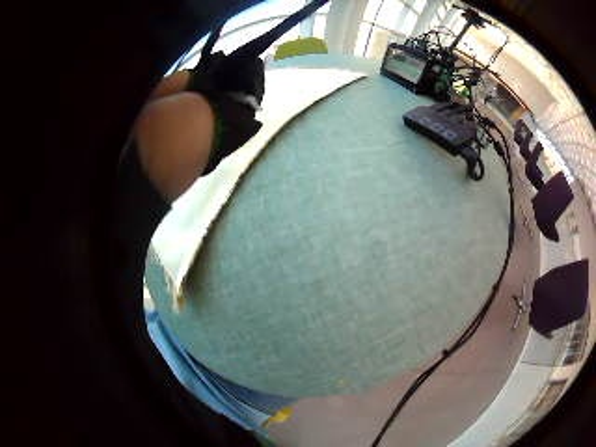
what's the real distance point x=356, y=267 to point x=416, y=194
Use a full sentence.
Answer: distance from point x=356, y=267 to point x=416, y=194 is roughly 88 mm
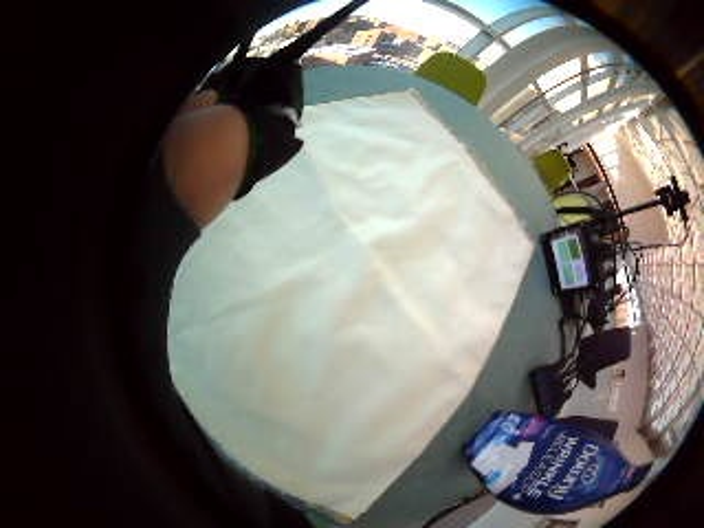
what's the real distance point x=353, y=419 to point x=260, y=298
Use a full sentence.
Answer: distance from point x=353, y=419 to point x=260, y=298 is roughly 110 mm
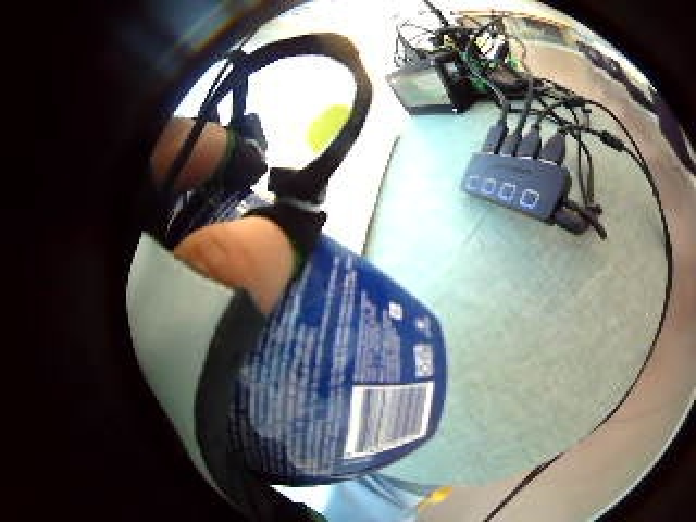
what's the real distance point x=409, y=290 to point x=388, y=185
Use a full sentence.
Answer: distance from point x=409, y=290 to point x=388, y=185 is roughly 155 mm
